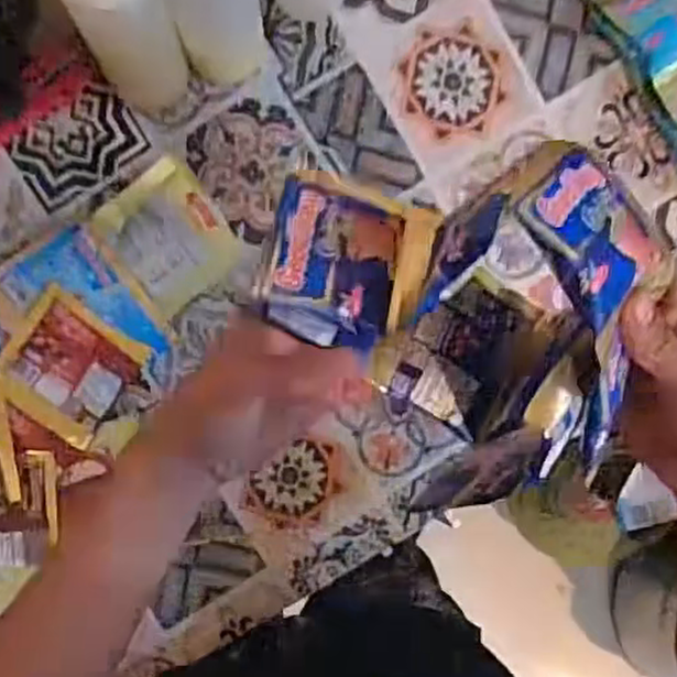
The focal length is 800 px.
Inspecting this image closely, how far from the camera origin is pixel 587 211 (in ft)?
1.195

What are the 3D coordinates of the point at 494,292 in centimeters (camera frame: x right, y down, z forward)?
(8.3, -1.9, 44.5)

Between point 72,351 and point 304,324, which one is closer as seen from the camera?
point 304,324

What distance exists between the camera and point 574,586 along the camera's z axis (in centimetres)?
147.2

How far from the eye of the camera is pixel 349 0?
655 millimetres

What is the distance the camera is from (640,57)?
2.084ft

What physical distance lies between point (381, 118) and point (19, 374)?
32.7 cm

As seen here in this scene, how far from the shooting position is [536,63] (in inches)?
25.69

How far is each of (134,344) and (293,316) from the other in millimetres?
240

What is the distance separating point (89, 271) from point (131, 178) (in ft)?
0.247

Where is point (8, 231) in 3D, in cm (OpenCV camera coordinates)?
(-24.7, -7.1, 62.9)

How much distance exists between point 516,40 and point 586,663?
3.981 ft

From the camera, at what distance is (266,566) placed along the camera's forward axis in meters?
0.595

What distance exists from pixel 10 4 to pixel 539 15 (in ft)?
1.235

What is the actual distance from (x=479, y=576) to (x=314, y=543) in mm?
1105

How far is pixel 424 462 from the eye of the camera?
0.613m

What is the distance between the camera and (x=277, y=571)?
0.595 meters

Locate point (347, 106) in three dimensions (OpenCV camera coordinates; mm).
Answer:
(6, -161, 645)

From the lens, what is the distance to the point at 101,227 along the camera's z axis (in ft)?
2.026
